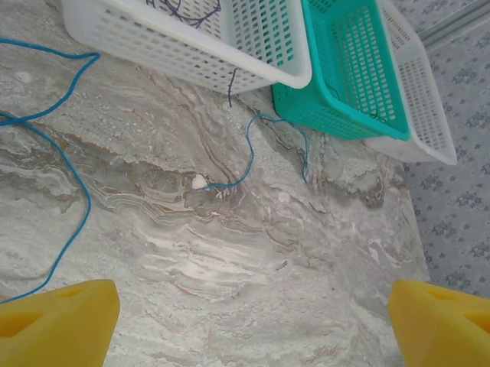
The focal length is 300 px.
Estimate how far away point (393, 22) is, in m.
0.683
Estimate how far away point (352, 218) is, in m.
0.513
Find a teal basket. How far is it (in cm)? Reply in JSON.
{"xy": [342, 36], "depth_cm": 61.2}
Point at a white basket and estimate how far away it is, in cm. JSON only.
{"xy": [253, 43], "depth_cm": 38.7}
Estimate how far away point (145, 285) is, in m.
0.262
